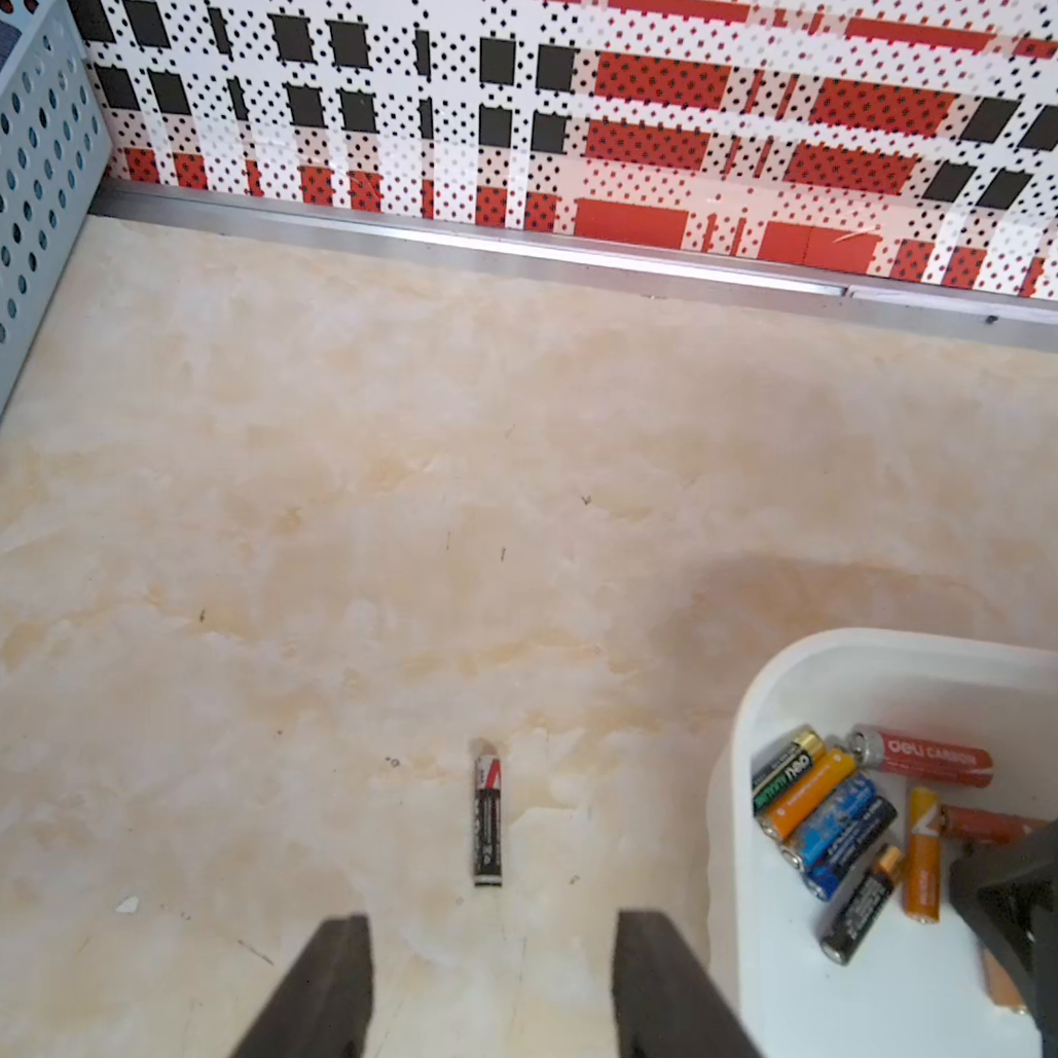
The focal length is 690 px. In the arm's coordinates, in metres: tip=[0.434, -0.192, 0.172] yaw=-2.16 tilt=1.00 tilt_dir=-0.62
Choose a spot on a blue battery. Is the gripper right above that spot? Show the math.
Blue battery: at (859, 837)
Spot straight below the gripper: (464, 972)
Error right in the picture ≈ 0.143 m
Error up in the picture ≈ 0.040 m
Picture right, in the arm's axes = (cos(yaw), sin(yaw)) = (cos(-2.16), sin(-2.16)) = (-0.556, -0.831)
Picture up, in the arm's axes = (-sin(yaw), cos(yaw)) = (0.831, -0.556)
Move = error right · picture right + error up · picture up = 0.143 · (-0.556, -0.831) + 0.040 · (0.831, -0.556) = (-0.046, -0.141) m
Target = tip + move = (0.434, -0.192) + (-0.046, -0.141) = (0.388, -0.333) m
Distance to move = √((-0.046)² + (-0.141)²) = 0.148 m
Lined up (within 0.02 m)? 0.148 ≥ 0.02, so no
